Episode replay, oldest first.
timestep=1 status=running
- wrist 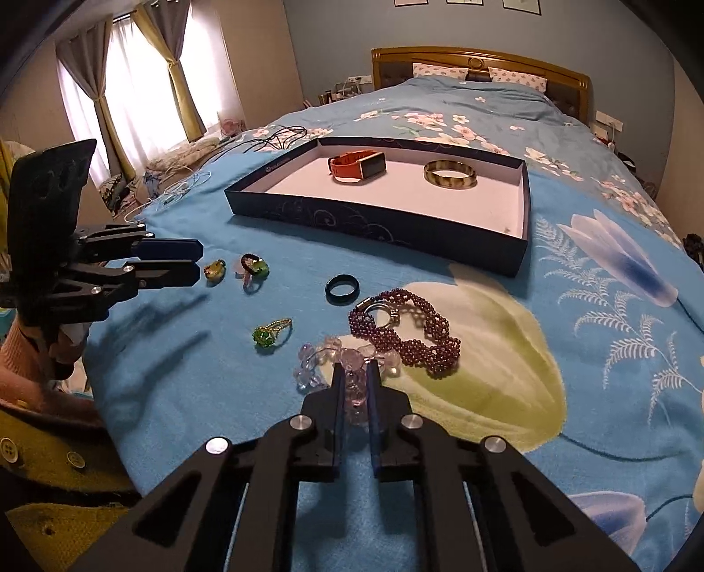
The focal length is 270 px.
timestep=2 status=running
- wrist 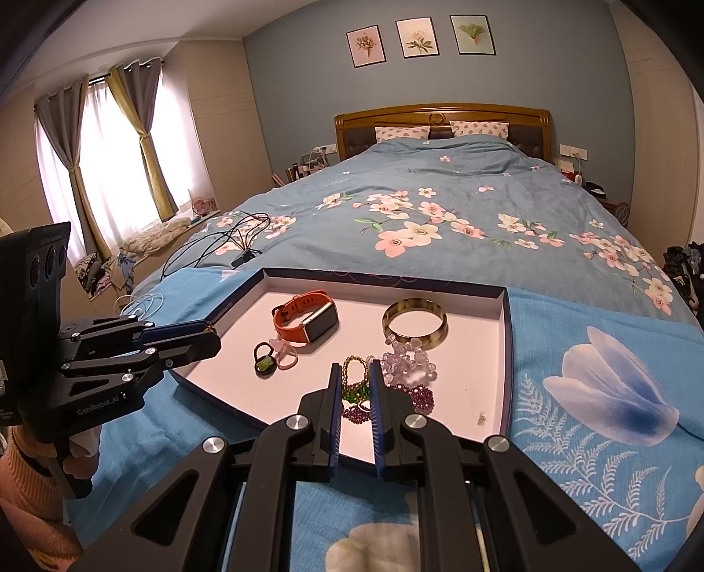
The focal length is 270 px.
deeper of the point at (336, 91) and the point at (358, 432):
point at (336, 91)
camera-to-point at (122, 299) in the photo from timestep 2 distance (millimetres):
1479
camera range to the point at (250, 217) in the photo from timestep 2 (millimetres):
1070
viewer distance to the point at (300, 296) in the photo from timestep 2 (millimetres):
298
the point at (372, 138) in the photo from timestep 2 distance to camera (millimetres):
1926
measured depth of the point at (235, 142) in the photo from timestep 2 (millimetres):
2158
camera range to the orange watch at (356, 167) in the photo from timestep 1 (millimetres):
272
